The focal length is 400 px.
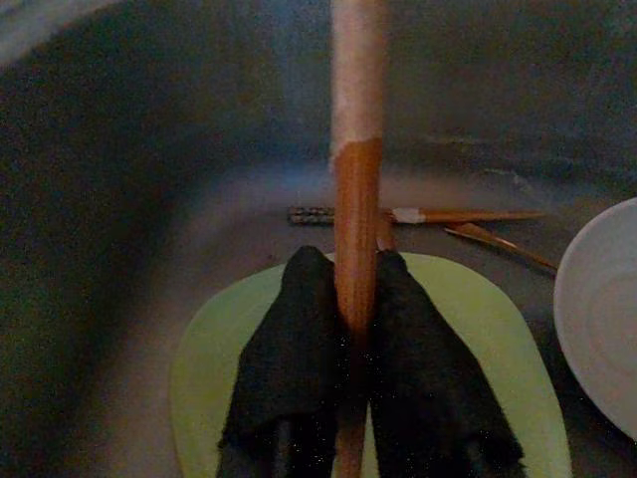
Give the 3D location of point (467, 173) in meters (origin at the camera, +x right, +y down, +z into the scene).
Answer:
(0.128, -0.052, 0.345)

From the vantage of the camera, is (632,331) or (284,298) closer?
(284,298)

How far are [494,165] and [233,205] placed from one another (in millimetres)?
222

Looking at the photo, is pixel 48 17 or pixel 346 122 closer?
pixel 346 122

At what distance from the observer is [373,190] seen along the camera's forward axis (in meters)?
0.070

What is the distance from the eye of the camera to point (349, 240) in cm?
6.9

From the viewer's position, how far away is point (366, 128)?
0.225ft

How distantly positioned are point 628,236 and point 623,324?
0.059 metres

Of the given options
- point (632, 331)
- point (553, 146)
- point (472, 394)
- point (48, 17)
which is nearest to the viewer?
point (472, 394)

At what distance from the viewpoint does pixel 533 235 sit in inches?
12.91

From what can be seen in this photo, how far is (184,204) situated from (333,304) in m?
0.250

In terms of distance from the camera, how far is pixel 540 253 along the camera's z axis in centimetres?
31.8

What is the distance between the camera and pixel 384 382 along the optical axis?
67 millimetres

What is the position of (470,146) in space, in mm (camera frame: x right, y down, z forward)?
(125, -72, 330)

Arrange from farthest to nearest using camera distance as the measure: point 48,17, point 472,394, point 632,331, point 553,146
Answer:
point 553,146
point 632,331
point 48,17
point 472,394

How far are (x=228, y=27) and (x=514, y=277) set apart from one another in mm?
271

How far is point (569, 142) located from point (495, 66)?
0.096 m

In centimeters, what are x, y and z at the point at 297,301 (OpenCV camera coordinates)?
(-0.4, 1.2, 7.2)

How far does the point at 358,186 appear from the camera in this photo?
6.9cm

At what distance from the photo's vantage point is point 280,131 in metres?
0.317

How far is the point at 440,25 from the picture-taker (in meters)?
0.265

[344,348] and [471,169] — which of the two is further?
[471,169]

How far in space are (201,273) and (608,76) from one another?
12.64 inches
